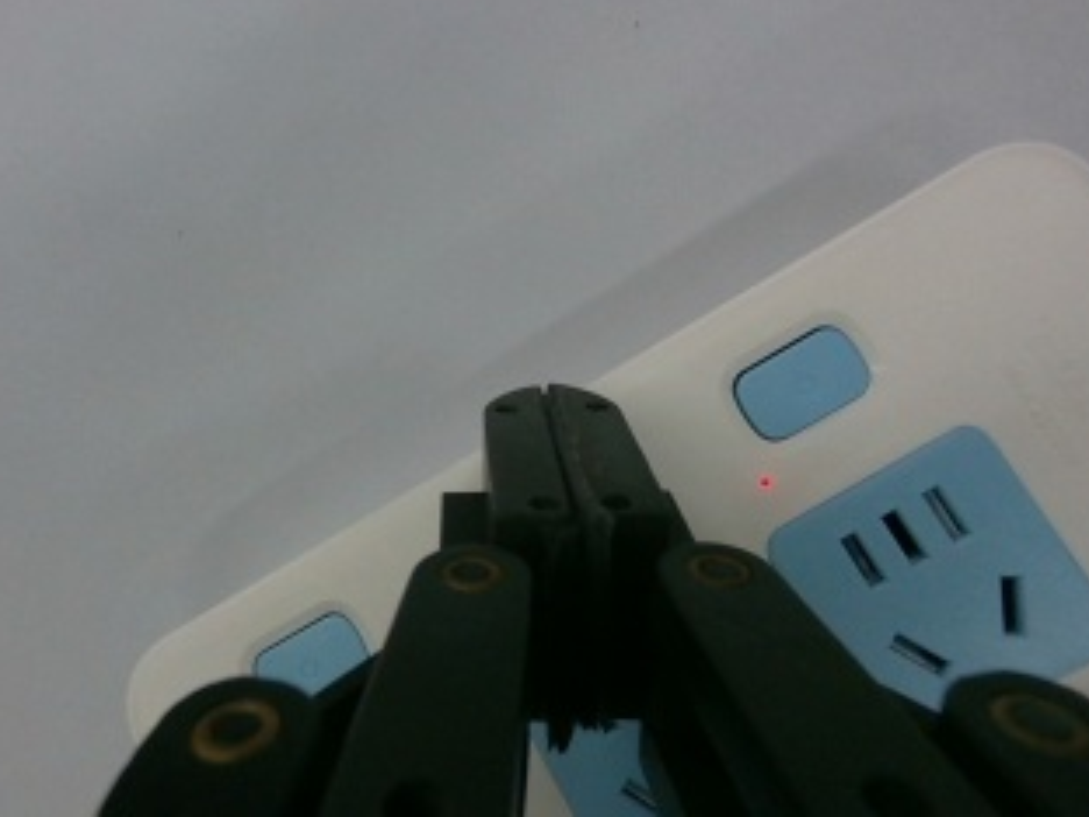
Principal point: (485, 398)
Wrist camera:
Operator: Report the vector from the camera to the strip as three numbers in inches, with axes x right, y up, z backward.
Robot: [2.7, 0.6, -4.2]
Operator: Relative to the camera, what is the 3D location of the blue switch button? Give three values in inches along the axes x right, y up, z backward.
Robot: [1.8, 0.1, -4.2]
